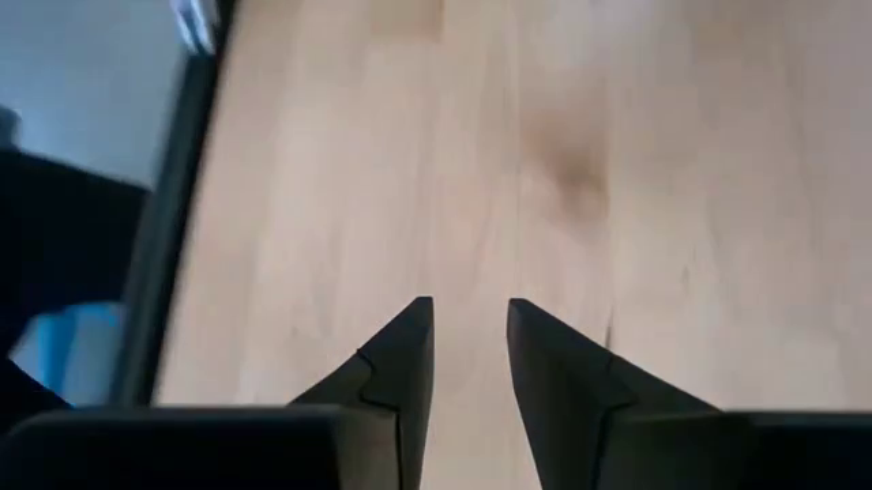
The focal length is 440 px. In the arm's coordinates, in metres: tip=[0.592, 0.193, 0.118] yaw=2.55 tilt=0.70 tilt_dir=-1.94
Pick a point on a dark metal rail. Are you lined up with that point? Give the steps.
Dark metal rail: pixel (170, 219)
Going straight down, the gripper lands at: (498, 351)
Offset right in the picture ~ -0.188 m
Offset up in the picture ~ 0.076 m
Picture right, in the arm's axes = (cos(yaw), sin(yaw)) = (cos(2.55), sin(2.55)) = (-0.830, 0.558)
Picture up, in the arm's axes = (-sin(yaw), cos(yaw)) = (-0.558, -0.830)
Move = offset right * picture right + offset up * picture up = -0.188 * (-0.830, 0.558) + 0.076 * (-0.558, -0.830) = (0.114, -0.168) m
New position = tip + move = (0.592, 0.193) + (0.114, -0.168) = (0.706, 0.025) m
Distance to move = sqrt(0.114**2 + (-0.168)**2) = 0.203 m
Lined up (within 0.02 m)? 0.203 >= 0.02, so no
